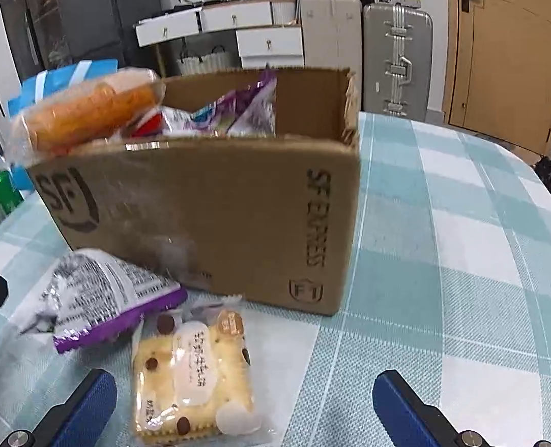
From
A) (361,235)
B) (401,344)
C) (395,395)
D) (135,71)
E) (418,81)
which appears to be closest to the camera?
(395,395)

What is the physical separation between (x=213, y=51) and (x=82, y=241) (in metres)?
2.210

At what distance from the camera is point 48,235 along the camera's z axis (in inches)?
10.37

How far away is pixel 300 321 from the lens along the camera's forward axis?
0.562 feet

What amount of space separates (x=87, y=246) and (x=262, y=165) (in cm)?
15.3

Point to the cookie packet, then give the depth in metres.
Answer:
(195, 385), 0.124 metres

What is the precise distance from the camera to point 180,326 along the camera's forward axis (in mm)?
151

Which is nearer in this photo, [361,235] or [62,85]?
[361,235]

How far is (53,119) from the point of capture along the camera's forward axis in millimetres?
134

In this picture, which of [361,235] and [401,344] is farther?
[361,235]

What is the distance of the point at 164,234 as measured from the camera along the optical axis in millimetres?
163

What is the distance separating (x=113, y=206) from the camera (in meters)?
0.159

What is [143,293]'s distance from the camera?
151 millimetres

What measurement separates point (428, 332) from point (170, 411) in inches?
5.77

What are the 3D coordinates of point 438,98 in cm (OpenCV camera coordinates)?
(114.8, -93.0, 186.9)

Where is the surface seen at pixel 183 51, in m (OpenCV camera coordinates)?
(-0.608, -1.280, 1.939)

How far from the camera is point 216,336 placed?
146 millimetres

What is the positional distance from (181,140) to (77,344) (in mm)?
106
